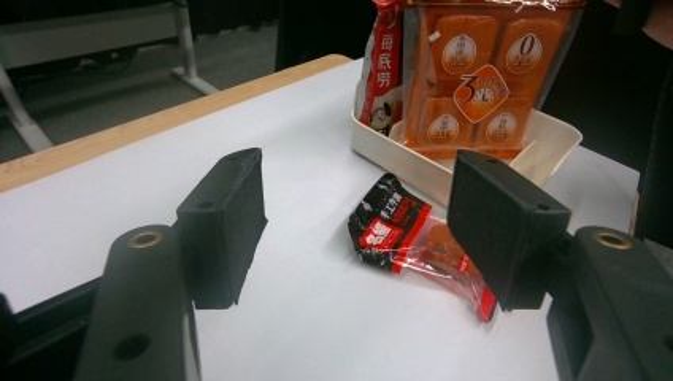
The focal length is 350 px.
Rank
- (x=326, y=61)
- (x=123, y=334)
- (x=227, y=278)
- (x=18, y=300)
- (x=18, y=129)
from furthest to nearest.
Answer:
(x=18, y=129) > (x=326, y=61) > (x=18, y=300) > (x=227, y=278) > (x=123, y=334)

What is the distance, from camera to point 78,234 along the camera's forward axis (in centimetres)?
30.4

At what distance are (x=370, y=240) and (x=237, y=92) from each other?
36.3 centimetres

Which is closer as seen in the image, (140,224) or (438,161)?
(140,224)

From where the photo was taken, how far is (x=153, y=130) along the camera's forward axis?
45.3 cm

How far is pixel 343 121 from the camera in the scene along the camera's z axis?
50.9cm

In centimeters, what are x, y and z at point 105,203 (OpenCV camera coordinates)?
(-22.5, 1.3, 33.4)

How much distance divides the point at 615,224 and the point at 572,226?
0.209 ft

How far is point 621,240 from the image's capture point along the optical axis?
0.070 meters

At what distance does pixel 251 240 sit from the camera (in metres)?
0.091

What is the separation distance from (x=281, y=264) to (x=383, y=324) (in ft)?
0.334

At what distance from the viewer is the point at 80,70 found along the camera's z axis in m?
1.821

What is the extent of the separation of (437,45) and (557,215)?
0.988 feet

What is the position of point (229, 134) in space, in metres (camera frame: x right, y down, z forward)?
(-0.139, -0.074, 0.448)

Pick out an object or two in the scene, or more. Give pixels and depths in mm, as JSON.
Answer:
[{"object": "bag", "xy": [476, 72], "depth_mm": 353}, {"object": "packet", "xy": [413, 242], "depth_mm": 324}, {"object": "tray", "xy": [548, 143], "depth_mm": 407}]

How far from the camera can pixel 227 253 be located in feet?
0.249

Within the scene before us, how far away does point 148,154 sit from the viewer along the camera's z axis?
39.6cm

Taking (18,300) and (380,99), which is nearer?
(18,300)
